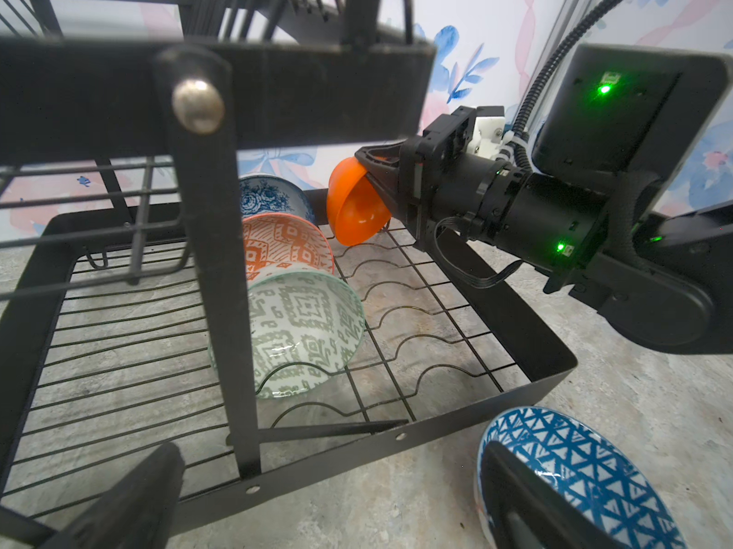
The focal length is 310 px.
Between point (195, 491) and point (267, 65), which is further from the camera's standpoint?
point (195, 491)

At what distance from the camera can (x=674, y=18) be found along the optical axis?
48.5 cm

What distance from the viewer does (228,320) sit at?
3.43 inches

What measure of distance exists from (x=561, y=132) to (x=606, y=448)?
0.201 meters

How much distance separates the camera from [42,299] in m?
0.232

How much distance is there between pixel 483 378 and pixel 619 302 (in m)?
0.151

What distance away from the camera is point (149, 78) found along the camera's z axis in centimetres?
4.9

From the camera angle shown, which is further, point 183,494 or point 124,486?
point 183,494

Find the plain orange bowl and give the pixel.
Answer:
(353, 209)

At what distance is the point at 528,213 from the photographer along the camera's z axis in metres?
0.228

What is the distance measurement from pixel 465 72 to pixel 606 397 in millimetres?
484

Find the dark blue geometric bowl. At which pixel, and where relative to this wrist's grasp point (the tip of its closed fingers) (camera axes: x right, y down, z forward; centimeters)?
[565,466], offset (15.9, 8.2, 15.5)

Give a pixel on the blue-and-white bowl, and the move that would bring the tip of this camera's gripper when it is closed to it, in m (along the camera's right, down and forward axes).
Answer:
(269, 199), offset (-0.091, -0.126, 0.220)

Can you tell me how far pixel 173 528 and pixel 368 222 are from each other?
12.63 inches

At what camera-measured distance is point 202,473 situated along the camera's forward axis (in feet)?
0.695

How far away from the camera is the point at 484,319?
0.342 m

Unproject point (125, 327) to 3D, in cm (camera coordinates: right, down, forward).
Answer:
(-24.1, 4.9, 27.9)

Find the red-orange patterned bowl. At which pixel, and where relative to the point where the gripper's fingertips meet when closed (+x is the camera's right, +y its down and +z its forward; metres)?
[283,242], offset (-0.059, -0.078, 0.161)

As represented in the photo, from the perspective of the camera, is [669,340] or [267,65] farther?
[669,340]

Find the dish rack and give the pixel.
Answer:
[446,422]

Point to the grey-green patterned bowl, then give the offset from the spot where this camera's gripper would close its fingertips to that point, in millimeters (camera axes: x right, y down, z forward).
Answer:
[303, 332], offset (-48, -3, 187)

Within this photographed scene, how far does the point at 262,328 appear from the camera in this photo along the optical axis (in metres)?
0.264

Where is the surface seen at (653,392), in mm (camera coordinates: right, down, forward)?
(289, 113, 348)
